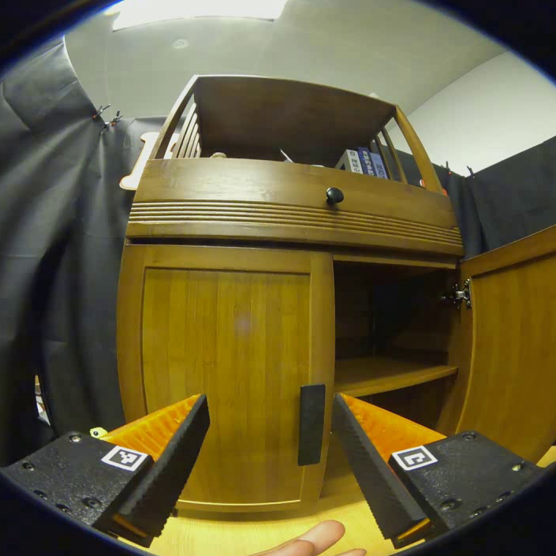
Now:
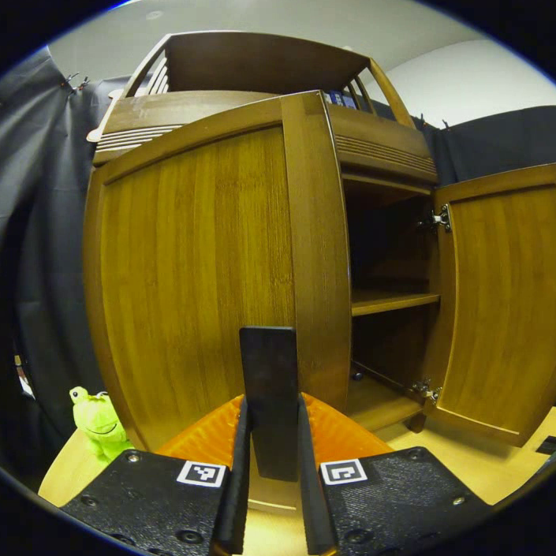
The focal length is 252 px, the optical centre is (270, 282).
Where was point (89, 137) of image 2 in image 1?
[122, 184]
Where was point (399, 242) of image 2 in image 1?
[421, 313]
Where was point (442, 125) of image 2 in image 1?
[467, 172]
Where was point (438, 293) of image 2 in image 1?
[456, 366]
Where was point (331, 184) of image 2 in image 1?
moved
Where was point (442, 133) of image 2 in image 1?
[467, 183]
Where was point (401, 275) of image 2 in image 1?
[422, 346]
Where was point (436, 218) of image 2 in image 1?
[459, 293]
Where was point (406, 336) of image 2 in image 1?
[422, 403]
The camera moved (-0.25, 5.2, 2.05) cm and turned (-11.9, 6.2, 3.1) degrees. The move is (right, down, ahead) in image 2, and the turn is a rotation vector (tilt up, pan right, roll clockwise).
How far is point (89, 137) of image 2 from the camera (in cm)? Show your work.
In image 1: (122, 184)
Lens distortion: too large to triangulate
Depth ≈ 47.7 cm
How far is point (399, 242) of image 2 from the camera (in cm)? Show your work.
In image 1: (421, 313)
Lens distortion: too large to triangulate
Depth ≈ 45.8 cm
